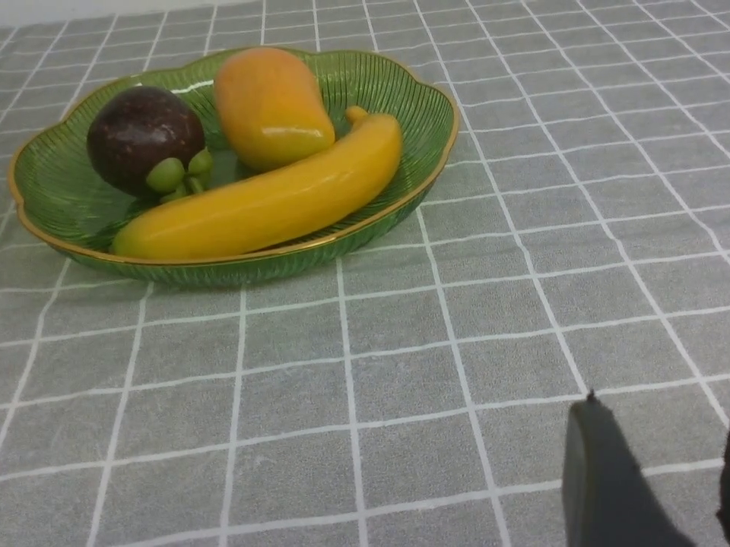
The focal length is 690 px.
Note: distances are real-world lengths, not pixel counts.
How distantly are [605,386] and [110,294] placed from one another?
9.61 inches

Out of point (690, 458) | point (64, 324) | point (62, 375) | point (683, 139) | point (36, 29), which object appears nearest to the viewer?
point (690, 458)

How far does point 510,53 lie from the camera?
55.4cm

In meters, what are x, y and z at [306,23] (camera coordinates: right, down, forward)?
(-0.054, -0.229, 0.643)

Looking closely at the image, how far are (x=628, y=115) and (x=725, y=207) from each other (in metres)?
0.116

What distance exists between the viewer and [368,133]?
0.383 metres

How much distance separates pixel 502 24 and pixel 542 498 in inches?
18.52

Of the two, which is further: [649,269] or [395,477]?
[649,269]

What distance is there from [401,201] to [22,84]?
406 millimetres

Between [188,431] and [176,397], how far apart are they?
21 millimetres

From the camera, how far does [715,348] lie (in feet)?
0.957

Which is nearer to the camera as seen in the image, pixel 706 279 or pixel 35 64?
pixel 706 279

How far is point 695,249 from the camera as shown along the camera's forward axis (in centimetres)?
34.4

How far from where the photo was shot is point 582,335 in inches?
12.00

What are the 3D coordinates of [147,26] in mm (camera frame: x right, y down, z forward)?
(-206, -235, 674)

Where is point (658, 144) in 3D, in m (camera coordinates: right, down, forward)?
(0.184, -0.081, 0.426)

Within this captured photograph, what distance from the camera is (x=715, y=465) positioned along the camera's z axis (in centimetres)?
24.7

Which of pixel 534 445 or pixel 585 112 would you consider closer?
pixel 534 445

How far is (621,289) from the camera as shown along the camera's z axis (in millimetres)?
325

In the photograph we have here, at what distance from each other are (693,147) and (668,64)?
124 millimetres

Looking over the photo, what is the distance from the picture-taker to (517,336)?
30.8 centimetres

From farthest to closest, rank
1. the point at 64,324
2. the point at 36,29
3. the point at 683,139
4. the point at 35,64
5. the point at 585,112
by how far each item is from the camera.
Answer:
the point at 36,29
the point at 35,64
the point at 585,112
the point at 683,139
the point at 64,324

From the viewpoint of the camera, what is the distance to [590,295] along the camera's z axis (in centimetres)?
32.4
